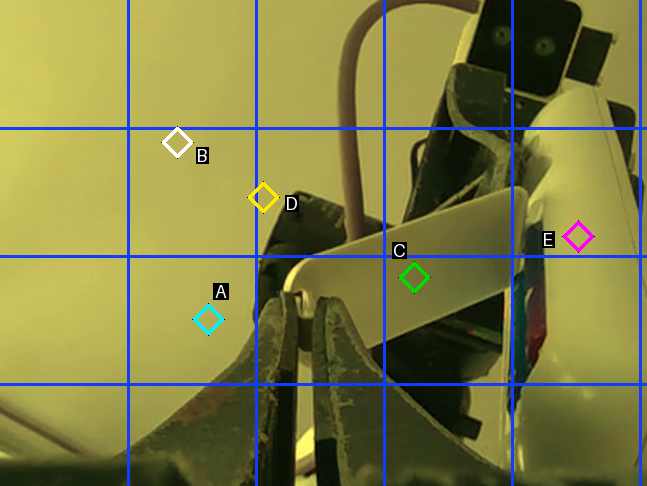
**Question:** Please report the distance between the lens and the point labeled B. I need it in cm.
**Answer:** 74.8 centimeters.

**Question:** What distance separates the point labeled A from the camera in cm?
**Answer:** 78.3 centimeters.

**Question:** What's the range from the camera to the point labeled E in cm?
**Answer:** 14.7 centimeters.

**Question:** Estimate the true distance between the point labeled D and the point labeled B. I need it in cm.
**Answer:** 10.3 centimeters.

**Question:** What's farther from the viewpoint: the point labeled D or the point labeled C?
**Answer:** The point labeled D.

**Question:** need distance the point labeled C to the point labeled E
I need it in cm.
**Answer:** 3.8 centimeters.

